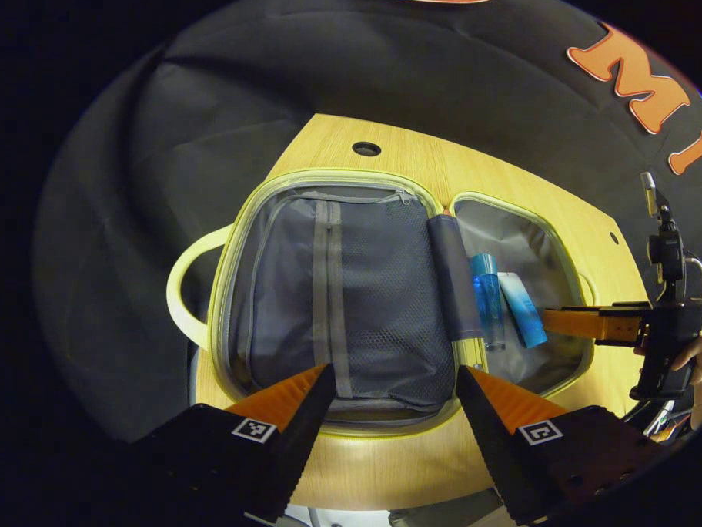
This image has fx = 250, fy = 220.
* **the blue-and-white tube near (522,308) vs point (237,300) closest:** Point (237,300)
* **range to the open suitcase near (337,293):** 24.7 centimeters
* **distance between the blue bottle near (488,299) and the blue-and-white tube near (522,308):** 5.5 centimeters
